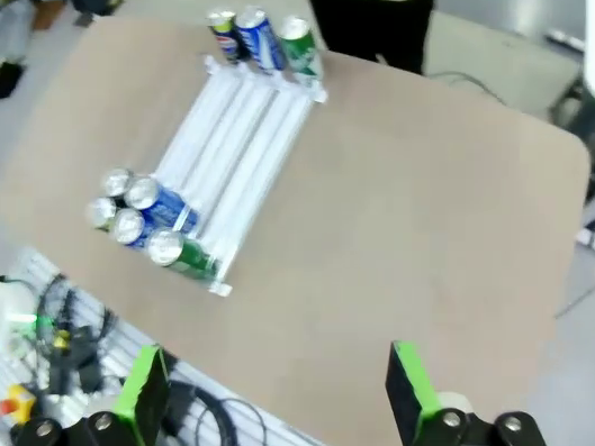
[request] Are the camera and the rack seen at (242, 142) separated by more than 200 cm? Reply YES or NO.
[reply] NO
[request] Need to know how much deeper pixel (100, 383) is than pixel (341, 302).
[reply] Close to 19.9 cm.
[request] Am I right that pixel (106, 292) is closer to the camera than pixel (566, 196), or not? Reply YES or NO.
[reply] NO
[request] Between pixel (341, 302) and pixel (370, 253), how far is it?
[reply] It's about 8.3 cm.
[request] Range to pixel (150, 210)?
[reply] It's about 53.8 cm away.
